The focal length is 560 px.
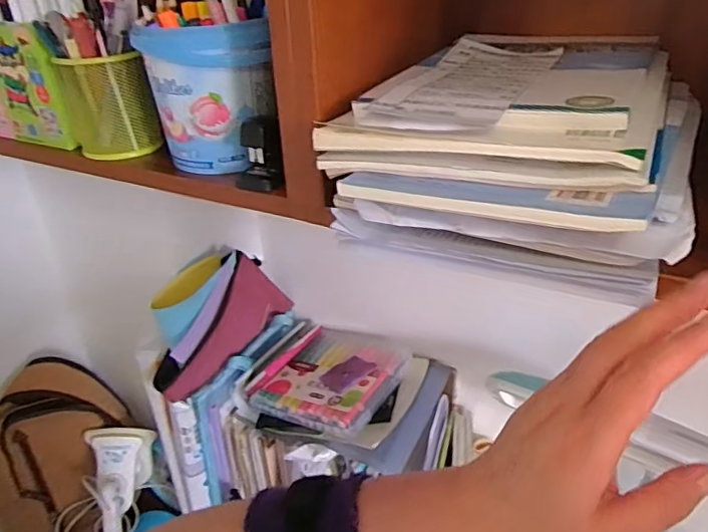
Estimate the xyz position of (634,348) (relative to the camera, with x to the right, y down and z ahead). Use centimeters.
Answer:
(13.1, 3.9, 26.3)

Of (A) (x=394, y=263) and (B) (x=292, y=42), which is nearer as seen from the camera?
(B) (x=292, y=42)

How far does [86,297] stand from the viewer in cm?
105.9

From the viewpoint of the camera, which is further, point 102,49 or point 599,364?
point 102,49

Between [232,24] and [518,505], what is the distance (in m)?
0.410

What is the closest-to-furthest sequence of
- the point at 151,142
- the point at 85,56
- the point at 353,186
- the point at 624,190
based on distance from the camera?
the point at 624,190
the point at 353,186
the point at 85,56
the point at 151,142

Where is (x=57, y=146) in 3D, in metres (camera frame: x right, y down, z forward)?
(-0.338, -0.137, 0.641)

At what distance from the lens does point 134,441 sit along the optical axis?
959 mm

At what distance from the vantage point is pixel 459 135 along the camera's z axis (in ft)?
1.176

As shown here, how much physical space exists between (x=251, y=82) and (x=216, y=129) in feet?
0.171

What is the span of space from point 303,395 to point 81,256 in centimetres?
49.3

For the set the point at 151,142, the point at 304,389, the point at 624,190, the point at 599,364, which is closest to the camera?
the point at 599,364

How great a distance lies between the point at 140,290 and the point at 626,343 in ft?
3.255

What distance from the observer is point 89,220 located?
3.160 feet

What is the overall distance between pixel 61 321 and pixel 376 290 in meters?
0.592

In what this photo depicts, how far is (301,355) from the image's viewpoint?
91.4 centimetres

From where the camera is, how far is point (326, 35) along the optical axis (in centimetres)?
40.1

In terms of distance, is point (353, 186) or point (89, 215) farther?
point (89, 215)

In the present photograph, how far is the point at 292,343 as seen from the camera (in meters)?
0.952

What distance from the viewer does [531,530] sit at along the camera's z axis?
28.2cm

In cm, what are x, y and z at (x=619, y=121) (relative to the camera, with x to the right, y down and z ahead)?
(15.7, -8.5, 33.3)

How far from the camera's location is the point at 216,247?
877 mm

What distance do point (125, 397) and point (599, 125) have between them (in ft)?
3.545
